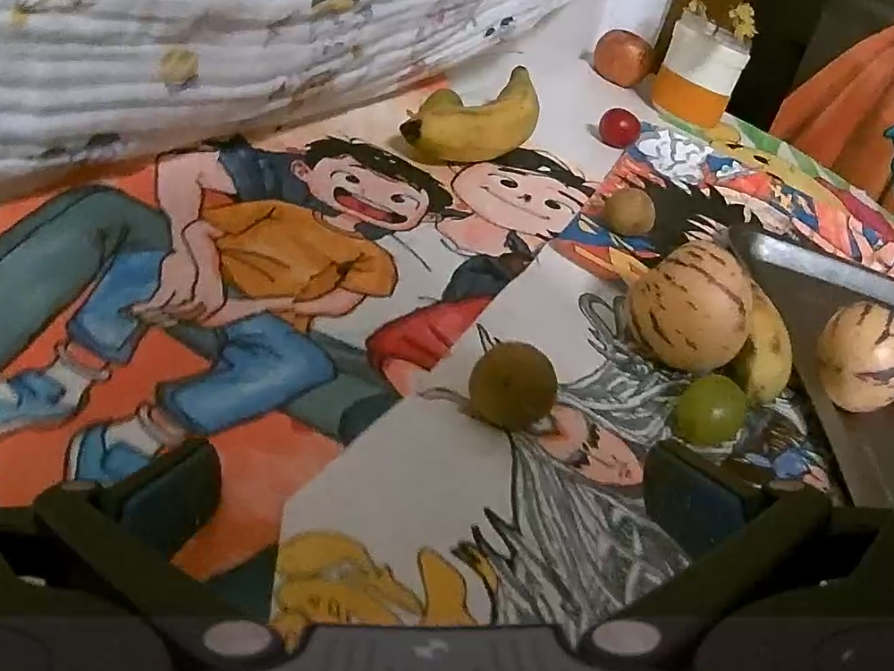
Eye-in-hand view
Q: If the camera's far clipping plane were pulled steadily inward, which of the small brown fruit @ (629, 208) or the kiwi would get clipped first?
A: the small brown fruit
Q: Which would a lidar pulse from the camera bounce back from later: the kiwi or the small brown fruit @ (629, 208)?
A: the small brown fruit
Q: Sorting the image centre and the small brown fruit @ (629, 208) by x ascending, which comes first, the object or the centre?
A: the centre
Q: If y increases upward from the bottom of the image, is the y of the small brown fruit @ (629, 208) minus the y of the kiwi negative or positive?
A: positive
